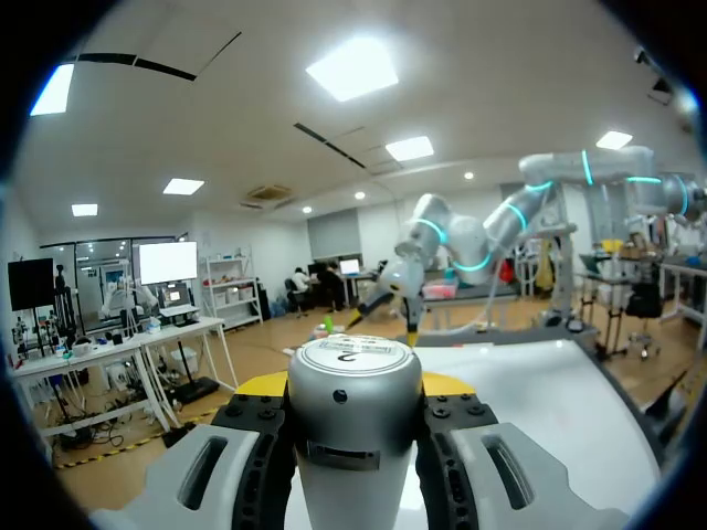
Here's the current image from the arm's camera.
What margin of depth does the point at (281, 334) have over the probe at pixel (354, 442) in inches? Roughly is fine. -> 148in.
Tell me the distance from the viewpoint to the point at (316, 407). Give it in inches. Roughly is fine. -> 3in.
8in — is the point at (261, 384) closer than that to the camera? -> Yes.
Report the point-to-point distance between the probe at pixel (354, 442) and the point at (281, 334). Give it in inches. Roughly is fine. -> 162in.
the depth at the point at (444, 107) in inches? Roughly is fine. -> 78in.
